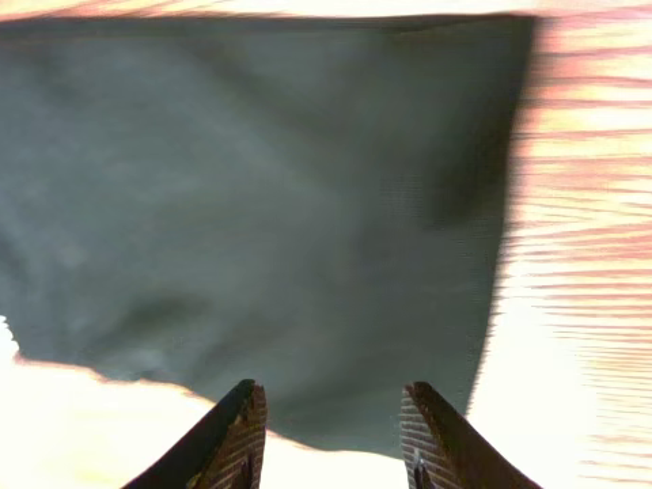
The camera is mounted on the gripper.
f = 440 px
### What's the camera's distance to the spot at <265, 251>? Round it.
17 centimetres.

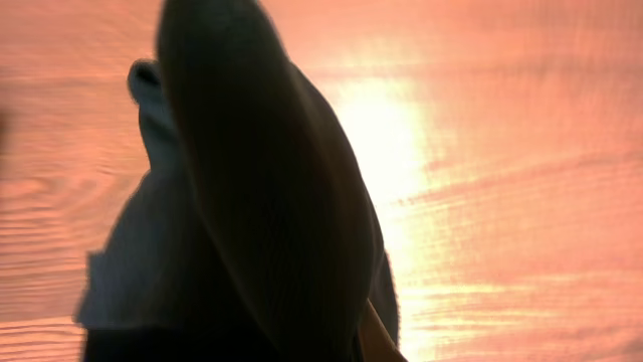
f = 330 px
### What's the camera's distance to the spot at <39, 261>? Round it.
29 centimetres.

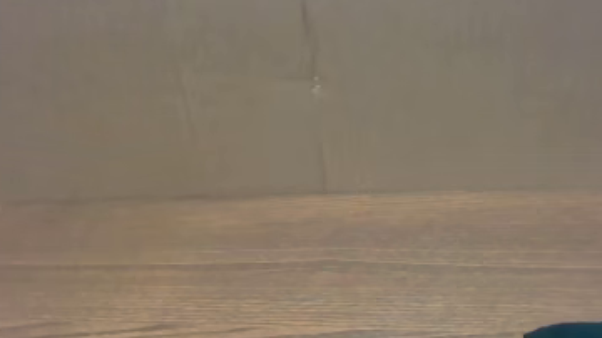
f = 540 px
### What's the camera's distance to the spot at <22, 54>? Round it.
65 centimetres.

